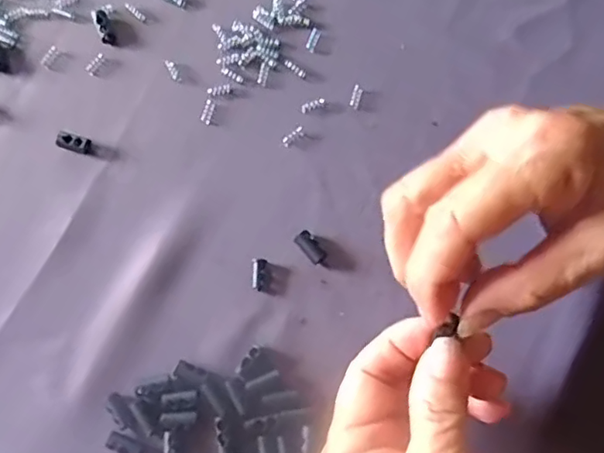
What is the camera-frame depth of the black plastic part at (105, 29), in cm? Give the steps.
Opposite edges: (98, 9), (111, 46)
Actual size across the line of sight ≈ 2.3 cm
Size in pixels = √((111 − 98)² + (46 − 9)²) = 39 px
Focal length ≈ 580 px
Distance = focal length × actual size ÷ size in pixels = 580 × 2.3 ÷ 39 = 34.2 cm
